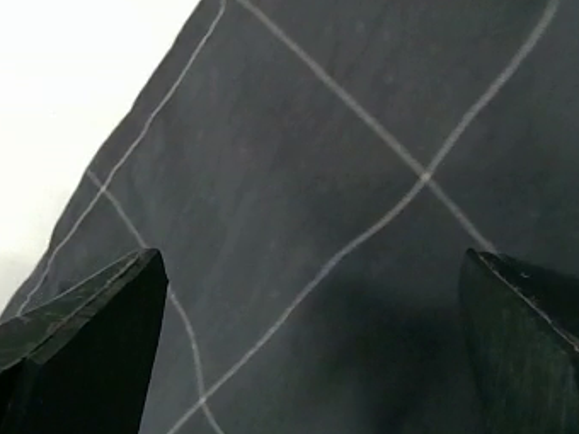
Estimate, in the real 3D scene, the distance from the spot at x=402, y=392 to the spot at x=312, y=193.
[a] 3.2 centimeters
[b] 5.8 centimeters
b
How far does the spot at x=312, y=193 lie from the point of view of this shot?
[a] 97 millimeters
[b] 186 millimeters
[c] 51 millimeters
b
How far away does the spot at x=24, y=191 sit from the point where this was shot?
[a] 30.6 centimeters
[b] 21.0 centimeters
a
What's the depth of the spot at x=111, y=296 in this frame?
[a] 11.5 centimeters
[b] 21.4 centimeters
a
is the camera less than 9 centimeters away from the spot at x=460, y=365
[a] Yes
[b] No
b
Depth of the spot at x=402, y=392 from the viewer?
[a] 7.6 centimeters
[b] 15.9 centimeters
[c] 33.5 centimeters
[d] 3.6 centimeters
b
